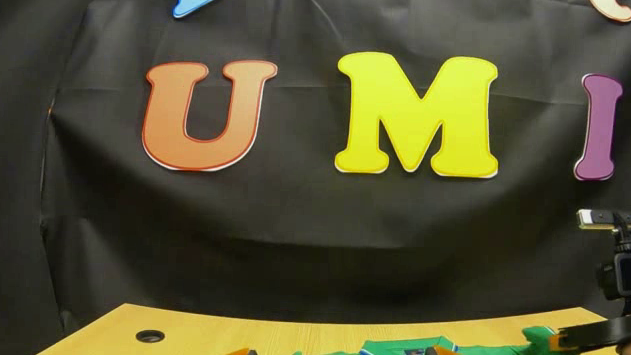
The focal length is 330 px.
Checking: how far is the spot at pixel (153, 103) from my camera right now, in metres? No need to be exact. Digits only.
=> 0.65
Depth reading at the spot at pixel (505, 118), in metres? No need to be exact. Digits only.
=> 0.60
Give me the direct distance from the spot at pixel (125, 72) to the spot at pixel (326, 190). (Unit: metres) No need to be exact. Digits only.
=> 0.59
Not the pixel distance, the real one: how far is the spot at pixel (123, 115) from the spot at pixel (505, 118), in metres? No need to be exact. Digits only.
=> 0.86
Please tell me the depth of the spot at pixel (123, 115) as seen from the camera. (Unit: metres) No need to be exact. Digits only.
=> 0.64
